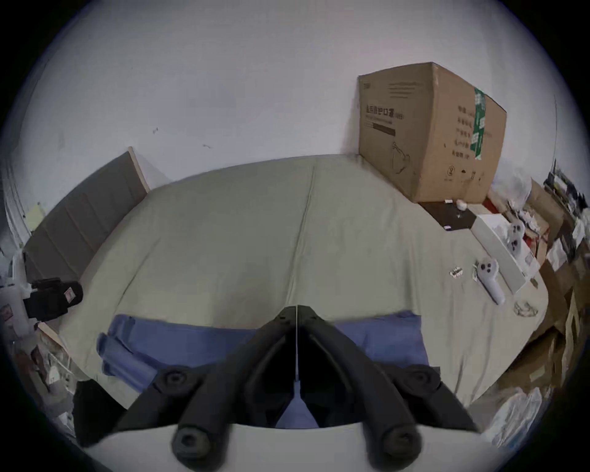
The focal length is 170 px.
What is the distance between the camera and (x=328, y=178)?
676 mm

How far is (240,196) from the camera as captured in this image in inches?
24.62

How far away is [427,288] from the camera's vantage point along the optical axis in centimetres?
28.3

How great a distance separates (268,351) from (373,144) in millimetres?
964

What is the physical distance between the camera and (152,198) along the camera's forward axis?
79.1 centimetres

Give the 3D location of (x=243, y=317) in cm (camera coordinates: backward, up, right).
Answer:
(-28.2, -14.5, -9.2)

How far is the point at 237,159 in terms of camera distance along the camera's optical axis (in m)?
0.967

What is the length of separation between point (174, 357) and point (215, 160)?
1.051m

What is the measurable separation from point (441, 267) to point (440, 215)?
0.258 metres

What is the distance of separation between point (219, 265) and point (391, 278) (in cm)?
37.8

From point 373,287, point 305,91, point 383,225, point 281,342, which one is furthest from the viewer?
point 305,91

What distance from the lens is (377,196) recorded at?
55.7 centimetres

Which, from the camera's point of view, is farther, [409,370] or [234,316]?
[234,316]

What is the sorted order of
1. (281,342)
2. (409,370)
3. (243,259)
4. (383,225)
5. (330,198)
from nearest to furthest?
1. (409,370)
2. (281,342)
3. (243,259)
4. (383,225)
5. (330,198)

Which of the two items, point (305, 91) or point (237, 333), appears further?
point (305, 91)

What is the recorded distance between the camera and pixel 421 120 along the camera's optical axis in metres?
0.377

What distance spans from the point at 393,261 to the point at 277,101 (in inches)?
37.19

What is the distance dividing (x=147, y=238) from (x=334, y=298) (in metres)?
0.650

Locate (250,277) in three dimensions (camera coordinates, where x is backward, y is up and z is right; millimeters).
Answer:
(-348, -85, -91)

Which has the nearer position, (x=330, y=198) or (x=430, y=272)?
(x=430, y=272)

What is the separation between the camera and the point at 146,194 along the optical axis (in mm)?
873

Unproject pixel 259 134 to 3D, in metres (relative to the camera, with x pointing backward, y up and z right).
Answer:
(-0.880, 0.585, -0.205)

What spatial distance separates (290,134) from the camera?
897 mm
